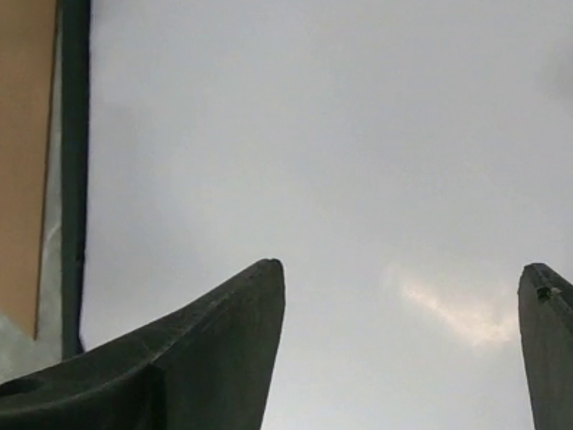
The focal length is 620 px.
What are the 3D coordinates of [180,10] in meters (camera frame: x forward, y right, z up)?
(0.338, -0.053, 0.106)

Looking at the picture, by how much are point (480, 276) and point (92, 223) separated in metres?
0.257

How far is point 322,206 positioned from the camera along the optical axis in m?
0.301

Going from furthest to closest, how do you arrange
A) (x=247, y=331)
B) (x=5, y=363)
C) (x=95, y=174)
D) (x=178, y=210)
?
1. (x=5, y=363)
2. (x=95, y=174)
3. (x=178, y=210)
4. (x=247, y=331)

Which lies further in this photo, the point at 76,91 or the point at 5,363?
the point at 5,363

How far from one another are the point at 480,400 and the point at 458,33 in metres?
0.155

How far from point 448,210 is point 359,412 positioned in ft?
0.387

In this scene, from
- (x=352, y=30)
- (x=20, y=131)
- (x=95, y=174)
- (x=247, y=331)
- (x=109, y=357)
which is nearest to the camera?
(x=109, y=357)

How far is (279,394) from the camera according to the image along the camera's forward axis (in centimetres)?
34.5

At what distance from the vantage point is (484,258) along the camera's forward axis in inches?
9.71

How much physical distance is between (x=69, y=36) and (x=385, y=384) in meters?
0.266

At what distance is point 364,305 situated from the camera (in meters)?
0.296

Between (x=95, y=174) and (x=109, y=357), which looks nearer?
(x=109, y=357)

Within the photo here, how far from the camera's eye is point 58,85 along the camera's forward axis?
45.3cm

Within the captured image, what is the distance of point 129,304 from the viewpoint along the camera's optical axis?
1.342 ft

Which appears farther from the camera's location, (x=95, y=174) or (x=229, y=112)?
(x=95, y=174)

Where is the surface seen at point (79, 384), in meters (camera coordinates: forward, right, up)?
(0.082, -0.024, -0.020)

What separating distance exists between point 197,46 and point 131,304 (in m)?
0.165

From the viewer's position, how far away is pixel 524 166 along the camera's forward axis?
22.6 cm

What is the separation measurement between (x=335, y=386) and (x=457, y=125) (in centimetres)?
14.9

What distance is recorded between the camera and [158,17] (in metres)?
0.349

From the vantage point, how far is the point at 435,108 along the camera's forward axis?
0.249m

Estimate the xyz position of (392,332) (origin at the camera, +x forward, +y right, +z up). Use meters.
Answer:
(0.288, 0.050, -0.055)
